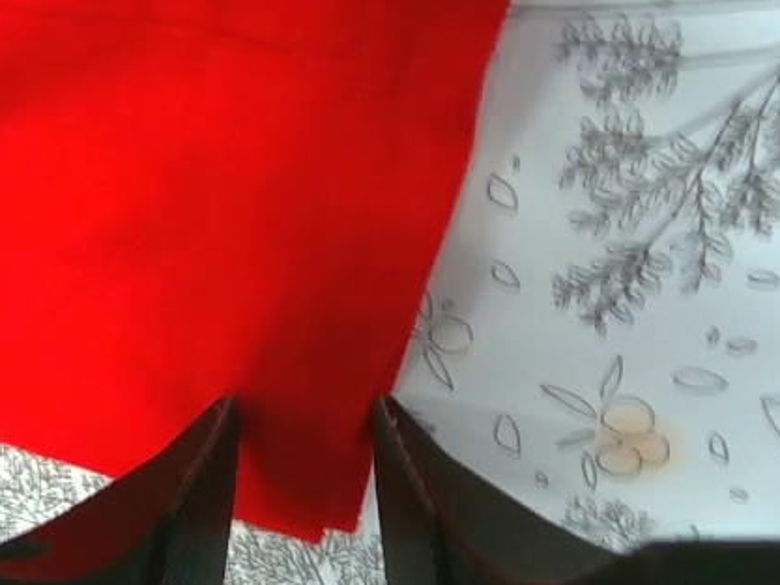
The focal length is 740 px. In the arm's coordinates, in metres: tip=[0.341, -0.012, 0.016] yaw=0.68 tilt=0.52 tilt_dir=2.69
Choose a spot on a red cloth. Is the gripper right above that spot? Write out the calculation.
Red cloth: pixel (92, 146)
Spot straight below the gripper: (304, 412)
Offset right in the image ≈ -0.039 m
Offset up in the image ≈ 0.052 m
Image right, in the arm's axes = (cos(yaw), sin(yaw)) = (cos(0.68), sin(0.68)) = (0.778, 0.629)
Image up, in the arm's axes = (-sin(yaw), cos(yaw)) = (-0.629, 0.778)
Move = offset right · image right + offset up · image up = -0.039 · (0.778, 0.629) + 0.052 · (-0.629, 0.778) = (-0.063, 0.016) m
Target = tip + move = (0.341, -0.012) + (-0.063, 0.016) = (0.278, 0.004) m
Length of the move = √((-0.063)² + 0.016²) = 0.065 m
Lined up (within 0.02 m)? 0.065 ≥ 0.02, so no
